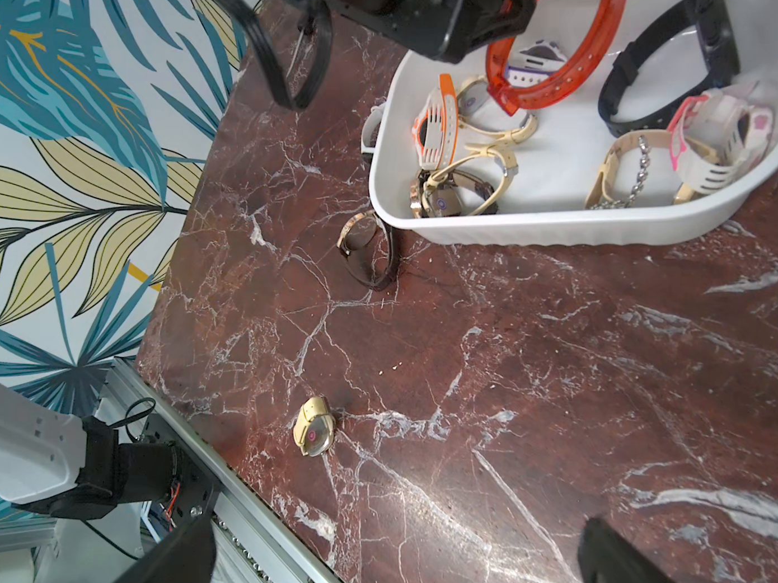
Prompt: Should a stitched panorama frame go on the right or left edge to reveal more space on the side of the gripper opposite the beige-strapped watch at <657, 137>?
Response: left

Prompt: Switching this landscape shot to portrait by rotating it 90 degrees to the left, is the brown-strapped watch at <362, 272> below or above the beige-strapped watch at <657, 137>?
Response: below

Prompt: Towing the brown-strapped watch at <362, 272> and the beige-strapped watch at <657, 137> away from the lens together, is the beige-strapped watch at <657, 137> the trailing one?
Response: yes

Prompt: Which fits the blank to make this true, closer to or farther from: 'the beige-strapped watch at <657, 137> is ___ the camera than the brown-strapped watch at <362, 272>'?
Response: closer to

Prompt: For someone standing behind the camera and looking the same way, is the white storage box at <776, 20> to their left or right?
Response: right

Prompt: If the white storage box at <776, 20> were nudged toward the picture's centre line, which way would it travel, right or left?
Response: left

